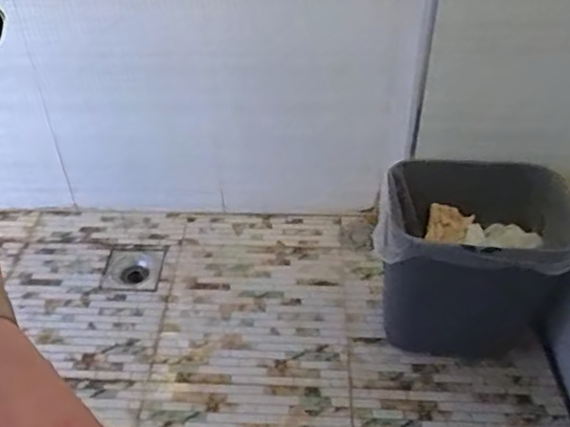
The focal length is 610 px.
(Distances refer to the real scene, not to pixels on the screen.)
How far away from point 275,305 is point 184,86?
397 millimetres

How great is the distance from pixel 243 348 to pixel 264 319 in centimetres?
6.5

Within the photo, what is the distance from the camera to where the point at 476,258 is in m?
0.745

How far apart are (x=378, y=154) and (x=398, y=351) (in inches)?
12.99

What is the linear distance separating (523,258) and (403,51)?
1.135 feet

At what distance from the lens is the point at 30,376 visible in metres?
0.254

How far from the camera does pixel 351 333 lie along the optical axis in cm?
94.9

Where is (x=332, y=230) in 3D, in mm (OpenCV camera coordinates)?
(88, 31, 1124)

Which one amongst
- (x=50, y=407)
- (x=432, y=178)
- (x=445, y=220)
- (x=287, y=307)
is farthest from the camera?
(x=432, y=178)

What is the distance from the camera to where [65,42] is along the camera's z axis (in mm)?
955

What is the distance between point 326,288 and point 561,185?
0.388 m

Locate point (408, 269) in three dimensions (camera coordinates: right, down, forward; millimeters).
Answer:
(163, 74, 808)

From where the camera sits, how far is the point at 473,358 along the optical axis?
0.929 metres

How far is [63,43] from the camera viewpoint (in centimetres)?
95.5

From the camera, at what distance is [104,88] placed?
1.006 m

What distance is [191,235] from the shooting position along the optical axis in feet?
3.731

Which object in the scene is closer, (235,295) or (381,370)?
(381,370)

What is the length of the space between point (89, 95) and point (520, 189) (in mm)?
705

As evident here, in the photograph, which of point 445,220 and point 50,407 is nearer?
point 50,407

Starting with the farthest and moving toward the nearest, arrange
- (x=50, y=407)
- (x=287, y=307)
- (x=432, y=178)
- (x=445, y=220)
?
(x=432, y=178), (x=287, y=307), (x=445, y=220), (x=50, y=407)

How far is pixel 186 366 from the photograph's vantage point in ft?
2.988

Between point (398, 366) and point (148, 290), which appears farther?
point (148, 290)

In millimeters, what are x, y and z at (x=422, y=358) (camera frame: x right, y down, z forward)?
(207, 218, 919)
